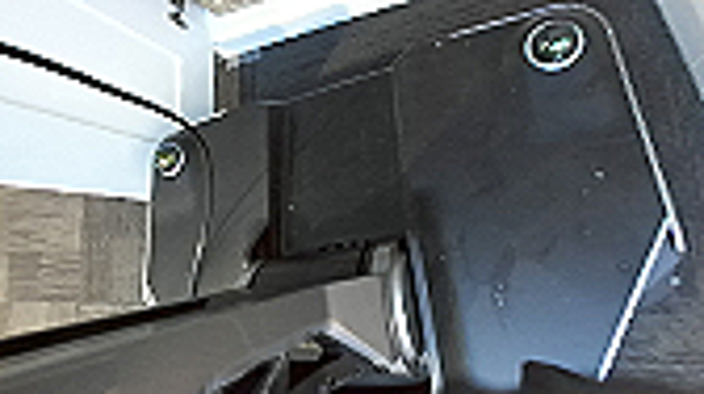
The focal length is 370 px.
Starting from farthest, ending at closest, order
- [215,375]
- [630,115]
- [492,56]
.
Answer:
[492,56], [630,115], [215,375]

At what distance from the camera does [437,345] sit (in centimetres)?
36.0

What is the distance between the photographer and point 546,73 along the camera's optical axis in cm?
39.3

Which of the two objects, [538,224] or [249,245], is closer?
[538,224]

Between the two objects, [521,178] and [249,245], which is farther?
[249,245]

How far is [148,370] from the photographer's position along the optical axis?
0.124 meters

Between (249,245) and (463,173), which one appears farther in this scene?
(249,245)

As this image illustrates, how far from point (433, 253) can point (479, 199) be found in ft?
0.253

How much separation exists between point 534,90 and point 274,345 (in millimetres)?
373

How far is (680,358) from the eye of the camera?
0.553 meters

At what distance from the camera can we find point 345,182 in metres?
0.495

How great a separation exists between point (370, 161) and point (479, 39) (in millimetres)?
195

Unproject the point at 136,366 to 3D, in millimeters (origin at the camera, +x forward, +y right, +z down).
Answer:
(121, -68, 55)

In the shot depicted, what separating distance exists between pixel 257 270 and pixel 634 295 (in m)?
0.361

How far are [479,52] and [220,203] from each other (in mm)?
398

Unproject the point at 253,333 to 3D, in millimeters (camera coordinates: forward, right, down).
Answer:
(179, -43, 65)

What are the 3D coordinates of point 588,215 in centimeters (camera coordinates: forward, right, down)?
(35.3, 23.9, 1.5)

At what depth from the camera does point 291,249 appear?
0.496 metres

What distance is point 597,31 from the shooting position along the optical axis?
1.248 ft

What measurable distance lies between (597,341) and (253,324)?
1.053ft

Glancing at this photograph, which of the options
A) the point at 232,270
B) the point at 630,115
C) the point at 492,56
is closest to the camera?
the point at 630,115

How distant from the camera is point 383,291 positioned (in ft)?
1.040

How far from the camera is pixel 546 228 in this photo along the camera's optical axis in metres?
0.365
